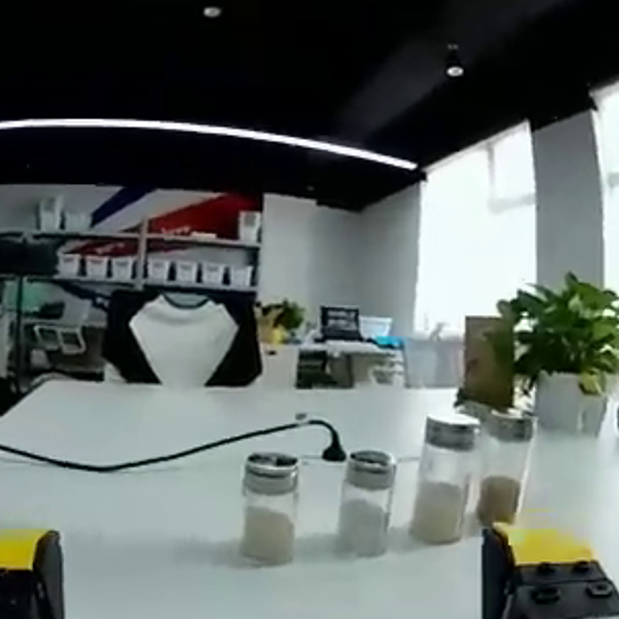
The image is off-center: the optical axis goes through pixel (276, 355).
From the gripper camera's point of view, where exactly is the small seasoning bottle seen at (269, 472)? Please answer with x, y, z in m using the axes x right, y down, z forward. (-0.005, 0.099, 0.325)
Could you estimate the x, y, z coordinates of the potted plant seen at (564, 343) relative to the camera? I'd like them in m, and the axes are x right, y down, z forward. (0.656, -0.003, 0.822)
